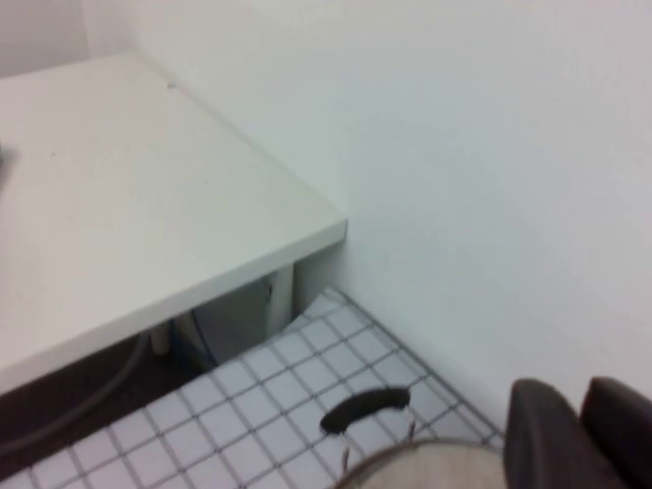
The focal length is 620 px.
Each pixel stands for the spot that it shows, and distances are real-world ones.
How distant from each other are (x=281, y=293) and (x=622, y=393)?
0.761 m

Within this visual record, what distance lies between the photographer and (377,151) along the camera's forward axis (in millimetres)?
679

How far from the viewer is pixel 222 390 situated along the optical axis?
64.9 cm

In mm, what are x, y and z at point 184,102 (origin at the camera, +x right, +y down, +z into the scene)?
(-218, -243, 971)

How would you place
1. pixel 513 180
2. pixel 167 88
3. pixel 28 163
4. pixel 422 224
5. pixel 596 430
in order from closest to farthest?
pixel 596 430 → pixel 513 180 → pixel 422 224 → pixel 28 163 → pixel 167 88

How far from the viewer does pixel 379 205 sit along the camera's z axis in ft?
2.330

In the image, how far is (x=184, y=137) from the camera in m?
0.898

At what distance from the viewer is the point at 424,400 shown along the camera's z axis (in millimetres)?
654

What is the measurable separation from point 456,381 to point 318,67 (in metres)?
0.385

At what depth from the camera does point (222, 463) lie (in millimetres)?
587

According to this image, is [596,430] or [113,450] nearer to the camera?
[596,430]

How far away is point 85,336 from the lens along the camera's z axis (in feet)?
2.009

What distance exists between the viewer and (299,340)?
27.78 inches

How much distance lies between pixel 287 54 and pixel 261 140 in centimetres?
15.5

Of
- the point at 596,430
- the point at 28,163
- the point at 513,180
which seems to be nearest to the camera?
the point at 596,430

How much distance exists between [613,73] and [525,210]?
0.141 metres

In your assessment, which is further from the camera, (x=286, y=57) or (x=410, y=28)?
(x=286, y=57)

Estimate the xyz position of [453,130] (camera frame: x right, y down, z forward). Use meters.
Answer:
(0.121, -0.119, 0.579)

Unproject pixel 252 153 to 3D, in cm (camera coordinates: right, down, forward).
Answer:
(-10.2, -14.8, 87.6)

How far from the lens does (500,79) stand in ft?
1.697

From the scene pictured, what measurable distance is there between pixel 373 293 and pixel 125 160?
381 millimetres

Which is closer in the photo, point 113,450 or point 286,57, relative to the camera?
point 113,450

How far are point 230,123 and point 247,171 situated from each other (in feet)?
0.412
